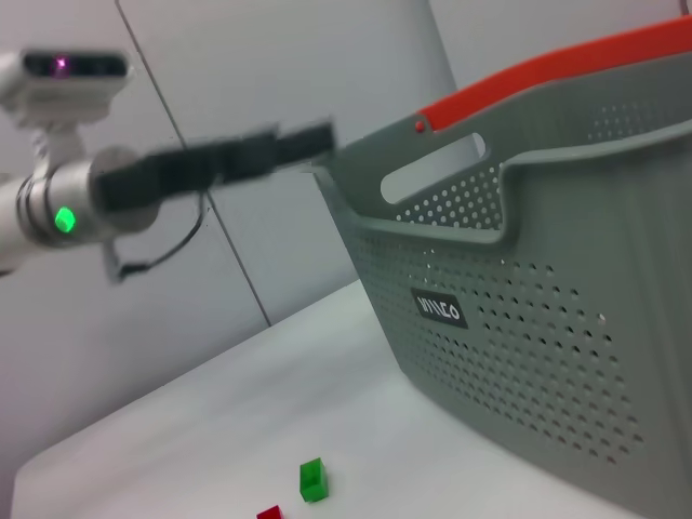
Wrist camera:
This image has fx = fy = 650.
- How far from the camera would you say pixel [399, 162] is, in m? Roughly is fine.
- I'd say 0.56 m.
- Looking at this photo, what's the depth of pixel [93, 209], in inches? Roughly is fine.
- Depth: 16 in.
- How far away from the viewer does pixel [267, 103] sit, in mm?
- Depth: 785 mm.
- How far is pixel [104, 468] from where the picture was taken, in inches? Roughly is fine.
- 24 in from the camera.
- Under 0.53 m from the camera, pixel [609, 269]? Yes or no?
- Yes.
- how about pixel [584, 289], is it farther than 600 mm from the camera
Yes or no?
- No.
